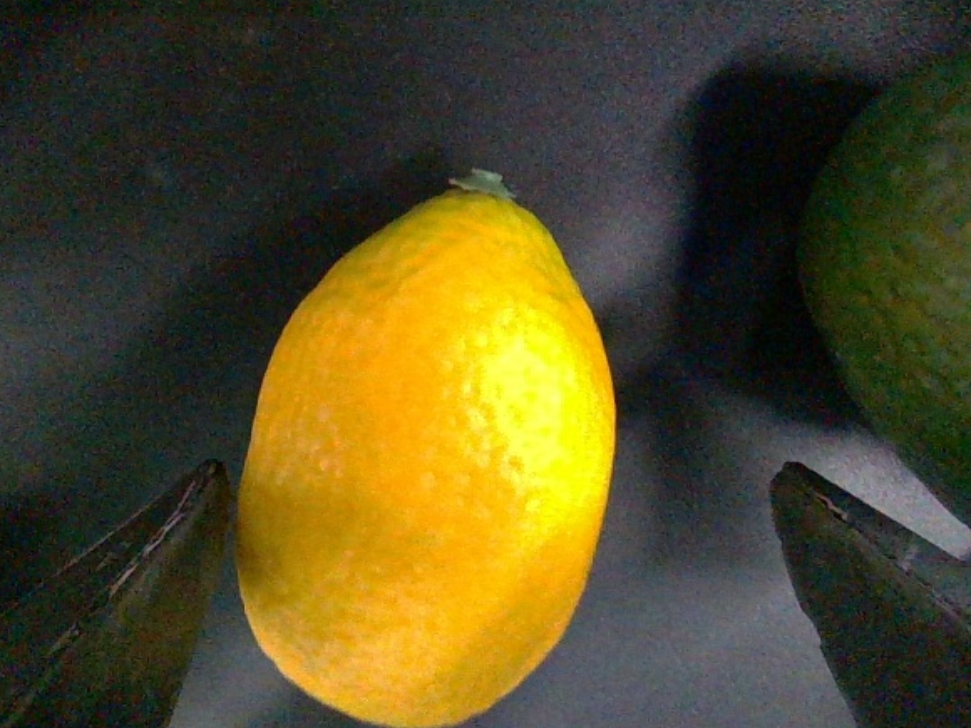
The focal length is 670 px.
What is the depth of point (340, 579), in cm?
8.3
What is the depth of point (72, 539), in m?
0.152
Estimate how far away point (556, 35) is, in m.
0.119
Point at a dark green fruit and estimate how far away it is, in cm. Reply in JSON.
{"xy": [899, 297], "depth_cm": 8.3}
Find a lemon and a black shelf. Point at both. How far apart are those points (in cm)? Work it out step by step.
Lemon: at (427, 462), depth ≈ 8.0 cm
Black shelf: at (87, 163), depth ≈ 13.6 cm
Offset across the image ≈ 8.7 cm
Depth offset = 13.6 - 8.0 = 5.6 cm
Straight-line distance = √(offset across the image² + depth offset²) = √(8.7² + 5.6²) = 10.3 cm
